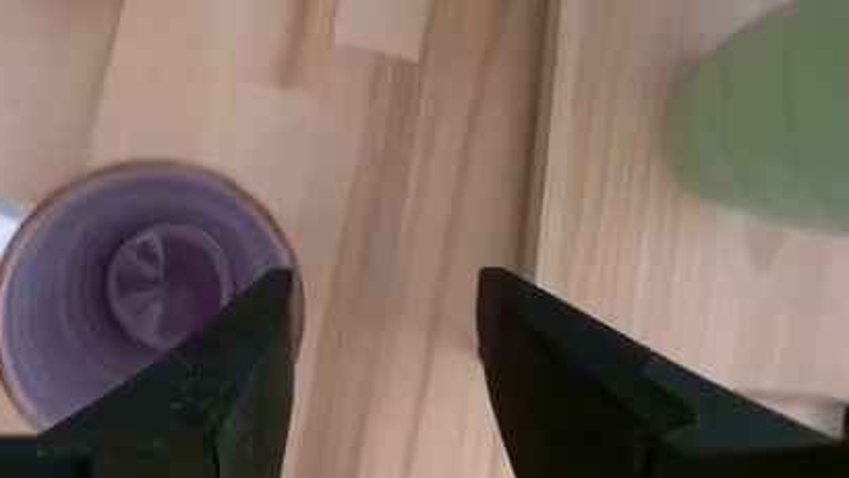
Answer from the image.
> how should the end effector move to reach the green mug, relative to itself
Report lengths in inches. Number only. Use signs: + is right and up and forward.
(5.3, 0.0, 3.5)
